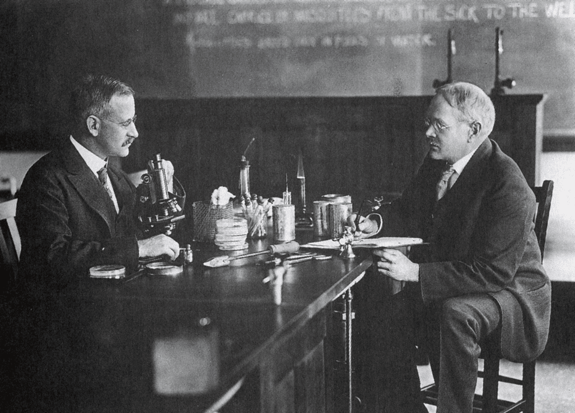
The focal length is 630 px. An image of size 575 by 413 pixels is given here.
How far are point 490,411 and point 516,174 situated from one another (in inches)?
32.5

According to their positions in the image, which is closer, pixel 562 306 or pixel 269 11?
pixel 562 306

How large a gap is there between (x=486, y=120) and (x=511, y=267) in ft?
1.82

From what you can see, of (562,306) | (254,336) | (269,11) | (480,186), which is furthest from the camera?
(269,11)

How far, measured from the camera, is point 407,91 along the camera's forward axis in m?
6.25

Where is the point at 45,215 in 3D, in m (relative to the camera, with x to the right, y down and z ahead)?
(-0.76, 0.03, 1.96)

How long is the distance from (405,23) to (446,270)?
15.7 ft

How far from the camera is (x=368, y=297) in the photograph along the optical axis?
2537 mm

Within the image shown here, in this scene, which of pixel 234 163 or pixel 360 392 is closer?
pixel 360 392

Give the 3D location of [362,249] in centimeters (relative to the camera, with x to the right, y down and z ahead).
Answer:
(26, 15, 215)

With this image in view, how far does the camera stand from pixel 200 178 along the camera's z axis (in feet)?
13.9

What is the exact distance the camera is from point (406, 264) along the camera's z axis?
6.81 feet

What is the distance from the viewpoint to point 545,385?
308cm

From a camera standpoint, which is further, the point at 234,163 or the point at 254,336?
the point at 234,163

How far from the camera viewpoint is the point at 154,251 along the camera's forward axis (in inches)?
74.6

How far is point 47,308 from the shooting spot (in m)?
1.50

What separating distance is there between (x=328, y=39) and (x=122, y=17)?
6.52 ft

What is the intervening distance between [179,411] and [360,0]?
5516 mm

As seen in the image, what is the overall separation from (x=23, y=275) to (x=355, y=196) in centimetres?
240

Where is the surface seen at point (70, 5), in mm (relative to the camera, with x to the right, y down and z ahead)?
(-1818, -1687, 5270)

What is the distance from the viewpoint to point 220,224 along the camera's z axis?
7.11 feet

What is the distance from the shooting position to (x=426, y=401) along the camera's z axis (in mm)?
2582

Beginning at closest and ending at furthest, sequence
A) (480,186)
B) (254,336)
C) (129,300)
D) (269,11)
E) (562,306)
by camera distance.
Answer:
(254,336) < (129,300) < (480,186) < (562,306) < (269,11)
